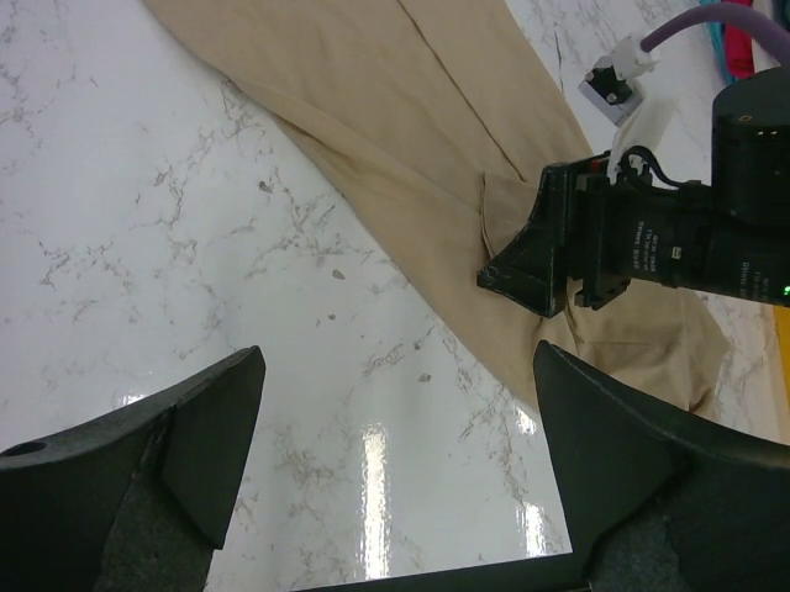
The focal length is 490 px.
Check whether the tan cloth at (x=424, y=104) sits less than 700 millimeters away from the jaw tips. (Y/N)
Y
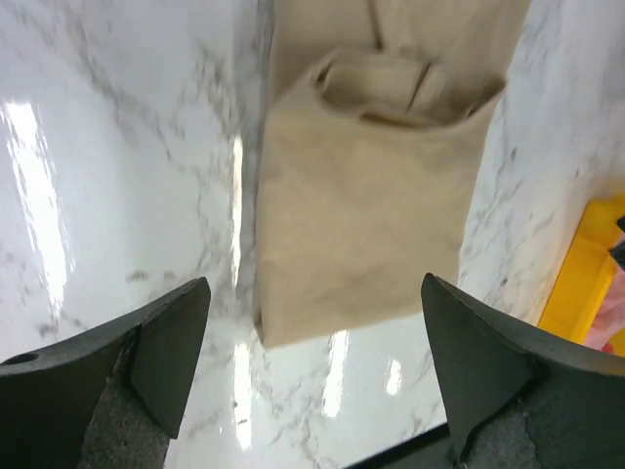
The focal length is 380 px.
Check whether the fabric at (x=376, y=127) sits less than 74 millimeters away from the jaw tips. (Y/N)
N
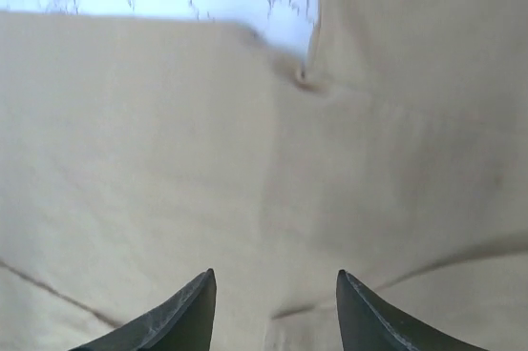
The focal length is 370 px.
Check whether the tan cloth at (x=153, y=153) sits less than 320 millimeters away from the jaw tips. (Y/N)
Y
